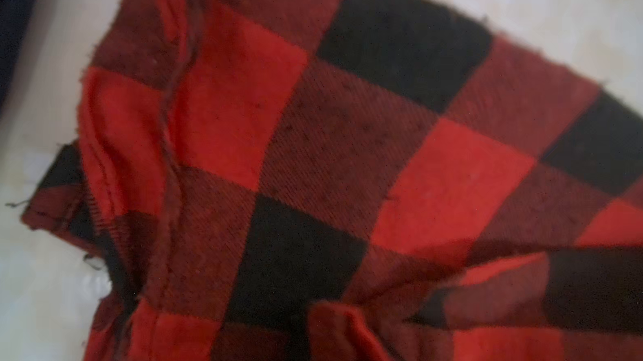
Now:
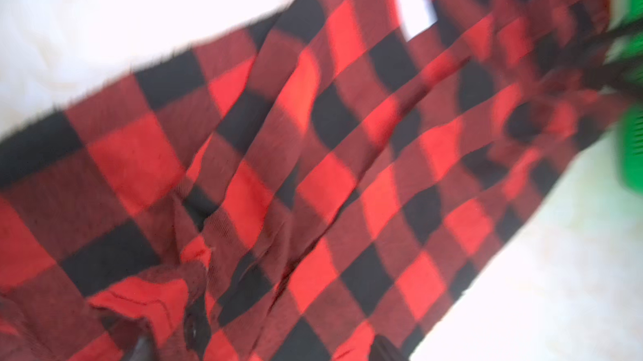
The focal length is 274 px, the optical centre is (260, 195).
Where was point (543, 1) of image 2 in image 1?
out of view
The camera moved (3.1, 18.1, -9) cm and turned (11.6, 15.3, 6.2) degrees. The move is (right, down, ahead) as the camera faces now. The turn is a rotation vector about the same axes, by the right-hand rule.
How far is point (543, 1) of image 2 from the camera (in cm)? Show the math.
In image 1: out of view, so can't triangulate
Depth by eye ≈ 28.1 cm
